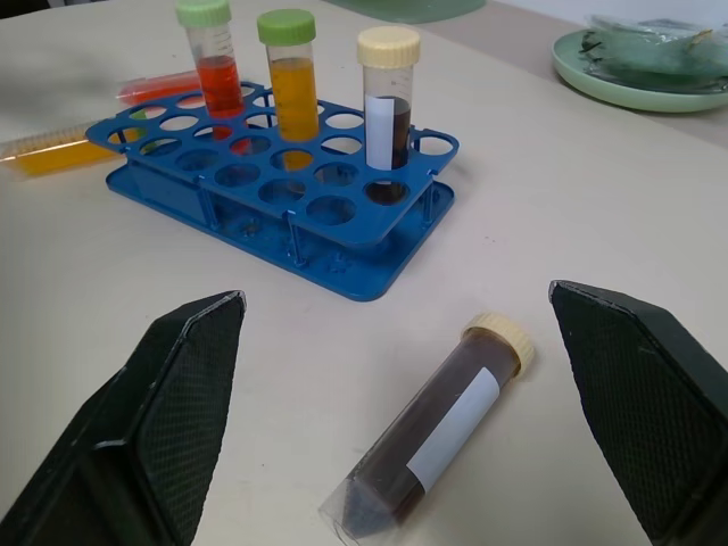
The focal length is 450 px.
(1) depth from camera for the spot at (154, 212)
[centimetres] Digits only.
Solution: 32.5
(2) What's the camera depth reading for the spot at (503, 375), in centimetres? Digits only.
Solution: 20.3
(3) Determine whether the spot at (523, 386) is positioned at a distance of less than 9 cm from the camera. Write 1 for yes and 0 for no.
Solution: 0
(4) From where this photo was taken, how far away is the spot at (367, 233), in centimetres? Digits only.
Solution: 24.0
(5) Quick one: depth of the spot at (422, 208), in centimetres? Digits only.
Solution: 30.9
(6) How far away from the viewer does the spot at (510, 265) sit, in centimetres? Digits only.
Solution: 27.7
